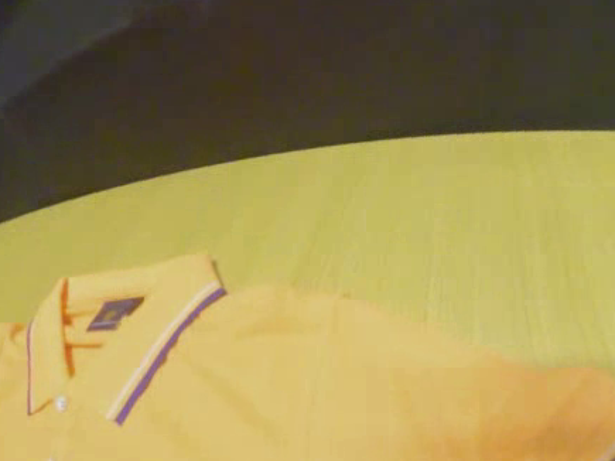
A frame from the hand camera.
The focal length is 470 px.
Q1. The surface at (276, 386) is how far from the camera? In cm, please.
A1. approx. 19.1 cm

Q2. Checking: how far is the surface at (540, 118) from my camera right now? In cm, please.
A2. approx. 31.5 cm

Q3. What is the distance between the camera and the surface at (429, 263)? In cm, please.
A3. approx. 22.1 cm

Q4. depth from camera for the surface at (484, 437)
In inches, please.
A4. approx. 5.4 in

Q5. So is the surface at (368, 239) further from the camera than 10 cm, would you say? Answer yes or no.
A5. yes

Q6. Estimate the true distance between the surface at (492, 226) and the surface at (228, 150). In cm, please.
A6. approx. 27.7 cm

